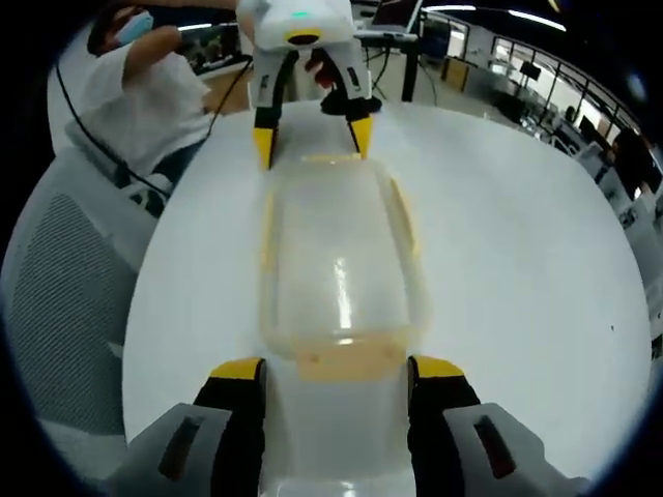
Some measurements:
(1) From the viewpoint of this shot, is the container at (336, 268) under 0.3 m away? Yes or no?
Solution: yes
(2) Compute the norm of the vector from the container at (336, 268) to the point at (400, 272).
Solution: roughly 0.047 m
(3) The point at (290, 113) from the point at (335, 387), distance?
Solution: I'd say 0.383 m.
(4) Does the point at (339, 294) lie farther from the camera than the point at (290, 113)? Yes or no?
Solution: no
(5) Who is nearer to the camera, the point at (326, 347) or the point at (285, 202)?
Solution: The point at (326, 347) sits closer.
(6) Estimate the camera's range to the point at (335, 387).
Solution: 0.116 m, roughly.
